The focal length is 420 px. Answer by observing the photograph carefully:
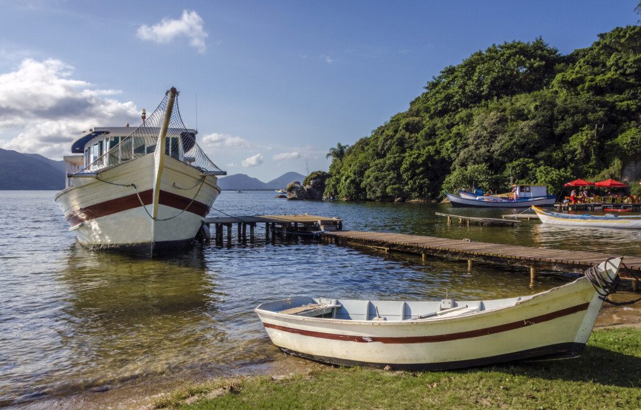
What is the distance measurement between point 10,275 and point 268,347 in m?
14.1

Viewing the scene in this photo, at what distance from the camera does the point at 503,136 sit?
6316 cm

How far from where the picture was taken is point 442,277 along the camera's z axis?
52.7ft

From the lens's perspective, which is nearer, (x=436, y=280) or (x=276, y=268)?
(x=436, y=280)

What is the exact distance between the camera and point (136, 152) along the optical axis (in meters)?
20.8

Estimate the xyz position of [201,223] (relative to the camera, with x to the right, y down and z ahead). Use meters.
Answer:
(-7.11, 1.13, 24.98)

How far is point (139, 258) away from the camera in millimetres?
20406

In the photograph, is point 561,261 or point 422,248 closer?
point 561,261

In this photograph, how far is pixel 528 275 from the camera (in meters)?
16.4

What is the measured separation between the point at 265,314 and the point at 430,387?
3364 mm

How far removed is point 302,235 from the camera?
29.8 m

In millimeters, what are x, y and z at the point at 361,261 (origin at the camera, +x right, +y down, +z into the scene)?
(1983, 2725, 20172)

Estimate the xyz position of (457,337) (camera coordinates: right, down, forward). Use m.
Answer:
(2.14, 2.05, 6.48)

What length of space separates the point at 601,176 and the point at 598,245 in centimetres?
3827

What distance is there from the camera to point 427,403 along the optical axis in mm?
5805

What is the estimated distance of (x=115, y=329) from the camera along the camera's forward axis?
10.4 m

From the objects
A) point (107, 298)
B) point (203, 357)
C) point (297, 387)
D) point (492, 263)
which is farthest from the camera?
point (492, 263)

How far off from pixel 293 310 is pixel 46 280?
12624 mm

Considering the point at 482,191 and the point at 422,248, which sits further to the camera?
the point at 482,191

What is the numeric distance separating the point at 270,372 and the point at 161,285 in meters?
8.85

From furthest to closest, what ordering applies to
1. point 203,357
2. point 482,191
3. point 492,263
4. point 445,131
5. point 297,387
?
point 445,131 → point 482,191 → point 492,263 → point 203,357 → point 297,387

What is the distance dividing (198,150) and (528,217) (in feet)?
101

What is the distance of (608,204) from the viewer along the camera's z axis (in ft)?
148
